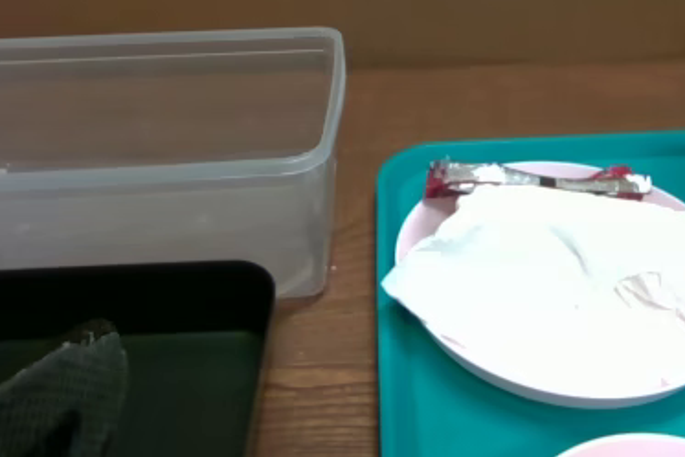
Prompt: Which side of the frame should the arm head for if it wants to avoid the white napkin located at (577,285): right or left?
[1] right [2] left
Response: 2

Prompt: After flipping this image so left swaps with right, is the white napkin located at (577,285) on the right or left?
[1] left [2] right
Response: 1

